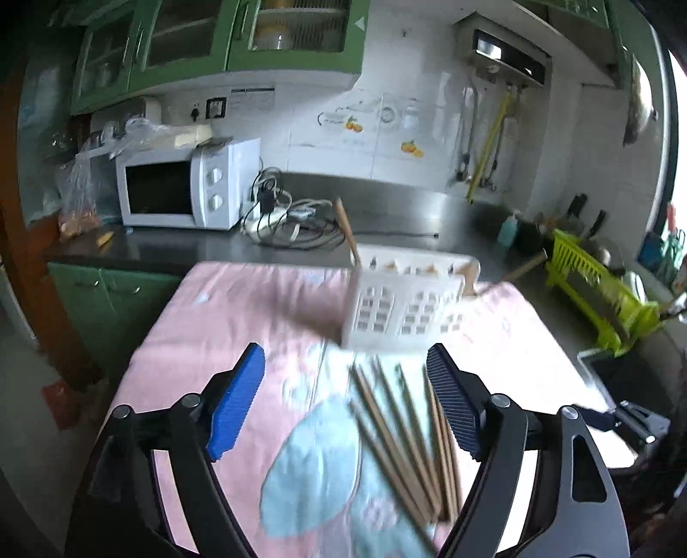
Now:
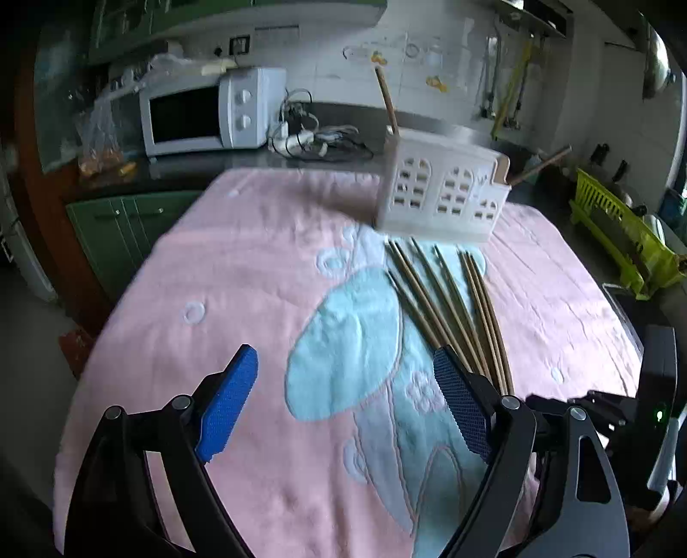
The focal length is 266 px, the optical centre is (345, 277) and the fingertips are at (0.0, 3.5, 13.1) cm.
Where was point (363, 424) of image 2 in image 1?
[326, 540]
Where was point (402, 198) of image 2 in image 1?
[365, 323]
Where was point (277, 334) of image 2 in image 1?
[250, 467]
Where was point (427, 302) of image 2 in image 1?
[385, 432]
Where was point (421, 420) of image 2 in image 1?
[374, 537]
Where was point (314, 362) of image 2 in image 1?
[282, 492]
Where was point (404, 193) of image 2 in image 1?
[367, 319]
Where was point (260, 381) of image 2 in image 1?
[239, 506]
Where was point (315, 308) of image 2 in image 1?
[282, 443]
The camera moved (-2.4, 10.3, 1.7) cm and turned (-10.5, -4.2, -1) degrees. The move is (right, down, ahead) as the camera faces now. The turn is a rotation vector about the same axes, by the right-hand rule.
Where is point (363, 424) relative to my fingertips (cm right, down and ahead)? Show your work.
Match in image 1: (326, 540)
Lens distortion: too large to triangulate
Estimated depth ≈ 18.1 cm
Right of the camera ≈ 1.4 cm
Down from the camera ≈ 11.3 cm
From the fingertips = (right, down, depth) - fingertips = (1.4, 11.3, 18.1) - (0.0, 3.5, 13.1) = (1.4, 7.8, 5.0) cm
Would the fingertips close on that exact spot? no
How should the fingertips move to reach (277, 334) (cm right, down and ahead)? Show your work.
Match in image 1: (250, 467)
Lens distortion: too large to triangulate
Estimated depth ≈ 23.3 cm
Right of the camera ≈ -6.2 cm
Down from the camera ≈ 5.2 cm
From the fingertips = (right, down, depth) - fingertips = (-6.2, 5.2, 23.3) - (0.0, 3.5, 13.1) = (-6.2, 1.7, 10.2) cm
Would the fingertips close on that exact spot? no
